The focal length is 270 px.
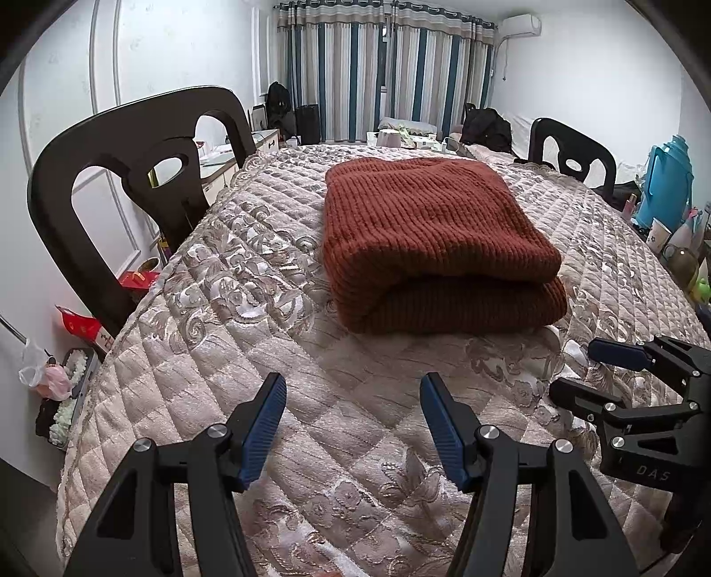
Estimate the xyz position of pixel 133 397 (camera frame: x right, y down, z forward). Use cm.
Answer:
(-13.7, 5.8, 12.4)

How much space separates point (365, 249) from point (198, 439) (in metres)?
0.11

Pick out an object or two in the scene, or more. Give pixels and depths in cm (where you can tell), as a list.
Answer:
- quilted table cover [356,400]: 13.8 cm
- rust-brown knitted sweater [436,240]: 13.6 cm
- teal thermos [667,182]

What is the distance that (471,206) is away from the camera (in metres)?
0.16

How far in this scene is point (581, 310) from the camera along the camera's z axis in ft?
0.61

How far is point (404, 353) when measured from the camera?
6.26 inches

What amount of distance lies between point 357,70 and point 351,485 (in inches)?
173.05

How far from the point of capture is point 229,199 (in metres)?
0.31

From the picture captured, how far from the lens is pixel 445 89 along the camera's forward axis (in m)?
2.93

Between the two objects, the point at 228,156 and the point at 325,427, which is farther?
the point at 228,156

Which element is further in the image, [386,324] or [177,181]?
[177,181]

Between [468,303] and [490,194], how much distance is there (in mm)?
90

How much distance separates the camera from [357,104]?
3229mm

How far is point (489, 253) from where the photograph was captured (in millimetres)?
137

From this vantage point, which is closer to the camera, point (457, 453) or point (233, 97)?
point (457, 453)

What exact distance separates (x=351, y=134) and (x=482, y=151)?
7.016 ft

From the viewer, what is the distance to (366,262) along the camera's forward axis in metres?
0.14

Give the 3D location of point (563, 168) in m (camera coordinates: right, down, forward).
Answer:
(0.636, -0.410, 0.552)
